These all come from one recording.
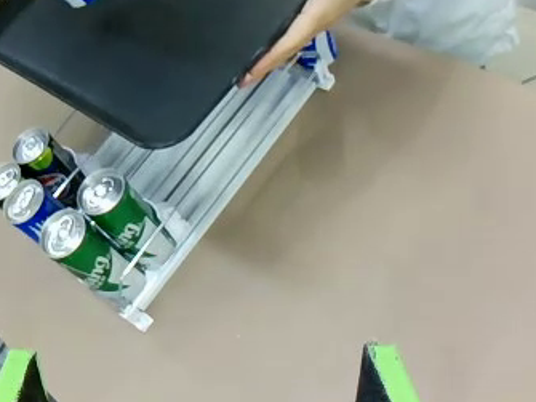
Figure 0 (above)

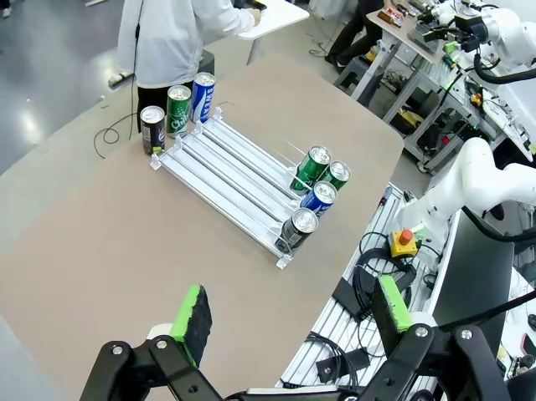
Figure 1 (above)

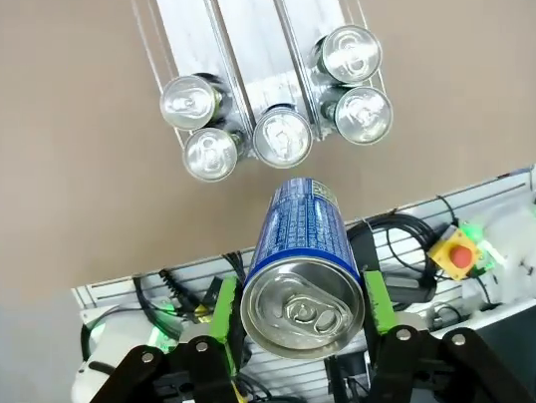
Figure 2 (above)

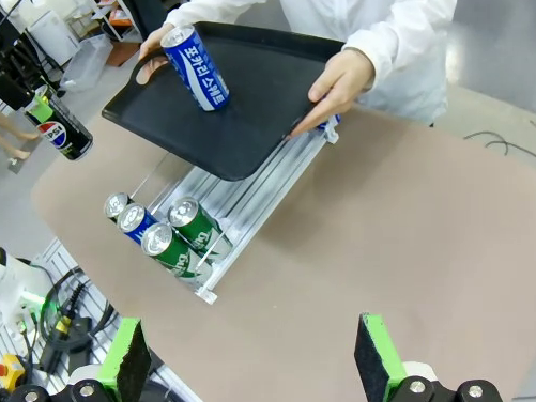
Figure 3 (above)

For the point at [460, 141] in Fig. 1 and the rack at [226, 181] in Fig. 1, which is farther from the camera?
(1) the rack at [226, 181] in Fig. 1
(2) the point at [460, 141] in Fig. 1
(2) the point at [460, 141] in Fig. 1
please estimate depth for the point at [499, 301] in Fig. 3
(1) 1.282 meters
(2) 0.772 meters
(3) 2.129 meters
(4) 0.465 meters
(4) 0.465 meters
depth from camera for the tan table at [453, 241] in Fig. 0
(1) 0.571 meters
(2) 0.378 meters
(1) 0.571 meters
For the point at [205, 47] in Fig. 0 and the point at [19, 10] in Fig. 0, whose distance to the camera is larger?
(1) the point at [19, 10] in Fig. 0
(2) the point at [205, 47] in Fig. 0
(1) the point at [19, 10] in Fig. 0
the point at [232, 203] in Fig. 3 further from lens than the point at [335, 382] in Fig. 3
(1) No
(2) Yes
(2) Yes
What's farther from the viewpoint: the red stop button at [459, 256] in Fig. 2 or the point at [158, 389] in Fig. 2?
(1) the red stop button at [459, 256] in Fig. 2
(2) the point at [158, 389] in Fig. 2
(1) the red stop button at [459, 256] in Fig. 2
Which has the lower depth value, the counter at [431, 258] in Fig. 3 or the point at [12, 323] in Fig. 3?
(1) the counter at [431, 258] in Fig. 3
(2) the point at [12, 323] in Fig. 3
(1) the counter at [431, 258] in Fig. 3
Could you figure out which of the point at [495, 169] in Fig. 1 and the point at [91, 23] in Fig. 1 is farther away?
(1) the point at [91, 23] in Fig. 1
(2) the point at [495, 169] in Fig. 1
(1) the point at [91, 23] in Fig. 1
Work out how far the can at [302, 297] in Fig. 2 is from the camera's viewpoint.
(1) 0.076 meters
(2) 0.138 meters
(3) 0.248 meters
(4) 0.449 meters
(2) 0.138 meters
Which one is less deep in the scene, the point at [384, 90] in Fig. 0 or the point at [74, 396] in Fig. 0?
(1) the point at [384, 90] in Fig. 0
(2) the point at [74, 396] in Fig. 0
(2) the point at [74, 396] in Fig. 0
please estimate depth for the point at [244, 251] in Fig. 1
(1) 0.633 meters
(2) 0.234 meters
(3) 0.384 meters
(1) 0.633 meters
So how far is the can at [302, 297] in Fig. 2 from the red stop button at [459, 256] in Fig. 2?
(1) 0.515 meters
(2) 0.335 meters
(1) 0.515 meters
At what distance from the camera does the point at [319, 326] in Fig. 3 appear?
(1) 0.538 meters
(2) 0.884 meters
(1) 0.538 meters
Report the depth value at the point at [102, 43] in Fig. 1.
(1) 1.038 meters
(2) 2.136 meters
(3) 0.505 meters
(2) 2.136 meters
